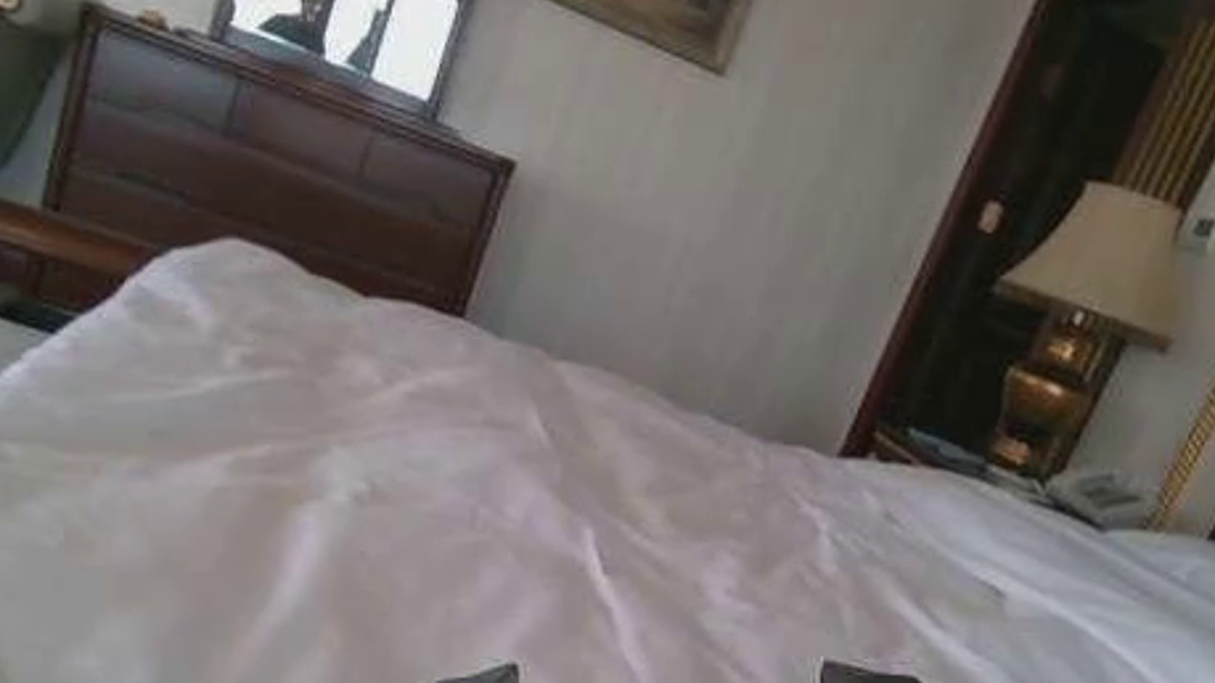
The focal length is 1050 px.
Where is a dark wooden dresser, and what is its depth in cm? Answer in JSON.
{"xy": [194, 138], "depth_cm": 275.5}
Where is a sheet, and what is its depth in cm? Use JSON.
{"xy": [258, 504], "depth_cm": 65.8}
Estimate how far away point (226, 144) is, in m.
2.774
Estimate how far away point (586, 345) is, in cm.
366.6
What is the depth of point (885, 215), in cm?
373.6
